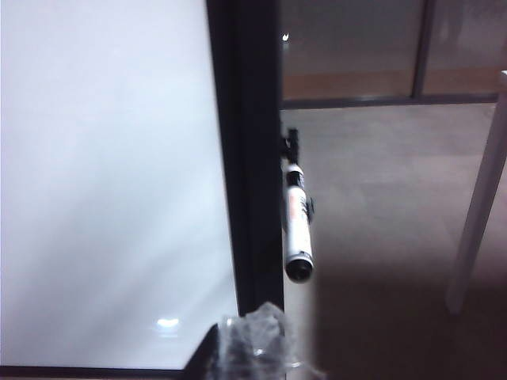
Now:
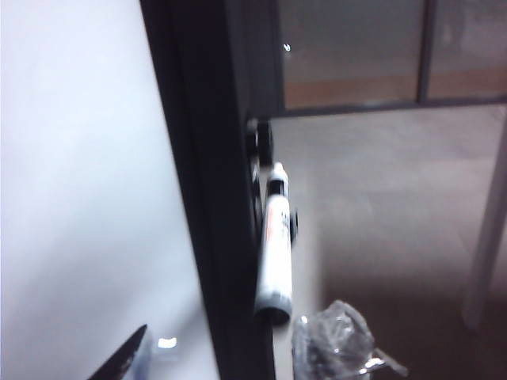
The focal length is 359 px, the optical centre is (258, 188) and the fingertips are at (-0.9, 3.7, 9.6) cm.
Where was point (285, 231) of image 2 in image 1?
[303, 214]
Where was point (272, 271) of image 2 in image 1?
[297, 239]
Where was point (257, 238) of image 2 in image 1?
[283, 217]
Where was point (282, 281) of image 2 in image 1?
[304, 246]
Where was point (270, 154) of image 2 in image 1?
[296, 154]
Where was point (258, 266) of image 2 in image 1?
[283, 237]
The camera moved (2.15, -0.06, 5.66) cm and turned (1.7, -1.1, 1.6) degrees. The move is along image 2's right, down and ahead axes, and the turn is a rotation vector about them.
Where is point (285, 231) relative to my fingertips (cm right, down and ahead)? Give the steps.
Match in image 1: (303, 214)
Lens distortion: small
Without the rotation = (303, 214) rotated by (-1.7, 1.1, -1.6) degrees = (311, 223)
Disparity in x = 311 - 285 = 26 px
Pixels from centre = 311 - 258 = 53 px
Depth = (focal length * move right - pixels from centre * move ahead) / disparity = (359 * 2.15 - 53 * 5.66) / 26 = (771.85 - 299.98) / 26 = 471.87 / 26 = 18.1 cm
Right of the camera = (x - centre x) * depth / focal length = (285 - 258) * 18.1 / 359 = 1.4 cm
Down from the camera = (y - centre y) * depth / focal length = (231 - 188) * 18.1 / 359 = 2.2 cm
From the fingertips = (right, down, depth) - fingertips = (1.4, 2.2, 18.1) - (-0.9, 3.7, 9.6) = (2.3, -1.5, 8.5) cm
Between the fingers? no
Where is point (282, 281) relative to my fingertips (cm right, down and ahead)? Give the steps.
Match in image 1: (304, 246)
Lens distortion: small
Without the rotation = (304, 246) rotated by (-1.7, 1.1, -1.6) degrees = (313, 256)
Disparity in x = 313 - 282 = 31 px
Pixels from centre = 313 - 258 = 55 px
Depth = (focal length * move right - pixels from centre * move ahead) / disparity = (359 * 2.15 - 55 * 5.66) / 31 = (771.85 - 311.3) / 31 = 460.55 / 31 = 14.9 cm
Right of the camera = (x - centre x) * depth / focal length = (282 - 258) * 14.9 / 359 = 1.0 cm
Down from the camera = (y - centre y) * depth / focal length = (281 - 188) * 14.9 / 359 = 3.9 cm
From the fingertips = (right, down, depth) - fingertips = (1.0, 3.9, 14.9) - (-0.9, 3.7, 9.6) = (1.9, 0.2, 5.3) cm
Between the fingers? no
